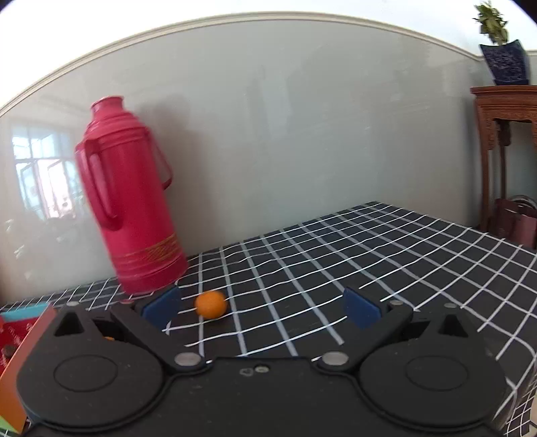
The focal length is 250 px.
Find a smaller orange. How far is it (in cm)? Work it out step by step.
Pixel: (211, 305)
Opposite edges: (207, 290), (214, 318)
Size in the image = sqrt((214 - 207)^2 + (318 - 290)^2) = 29 px
Physical size ≈ 3.5 cm
Distance from the camera = focal length * physical size / size in the image = 250 * 3.5 / 29 = 30.2 cm
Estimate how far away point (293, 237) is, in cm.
49.8
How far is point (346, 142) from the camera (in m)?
0.575
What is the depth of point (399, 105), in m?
0.588
